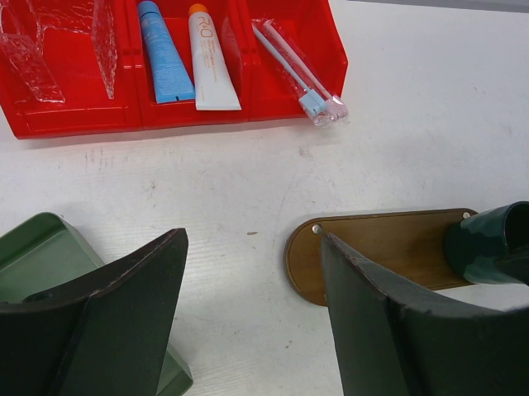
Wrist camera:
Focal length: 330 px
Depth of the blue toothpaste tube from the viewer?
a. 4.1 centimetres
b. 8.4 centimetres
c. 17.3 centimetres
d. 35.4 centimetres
d
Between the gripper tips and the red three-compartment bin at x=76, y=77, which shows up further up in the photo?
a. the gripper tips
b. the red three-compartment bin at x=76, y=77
b
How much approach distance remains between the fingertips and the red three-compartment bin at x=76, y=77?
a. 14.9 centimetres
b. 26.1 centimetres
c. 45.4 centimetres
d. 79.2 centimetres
b
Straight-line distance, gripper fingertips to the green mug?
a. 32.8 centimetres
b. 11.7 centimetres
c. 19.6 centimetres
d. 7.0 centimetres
a
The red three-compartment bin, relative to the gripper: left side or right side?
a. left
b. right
a
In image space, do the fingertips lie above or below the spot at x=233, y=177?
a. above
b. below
b
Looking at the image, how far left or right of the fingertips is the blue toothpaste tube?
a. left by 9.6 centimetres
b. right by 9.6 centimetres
a
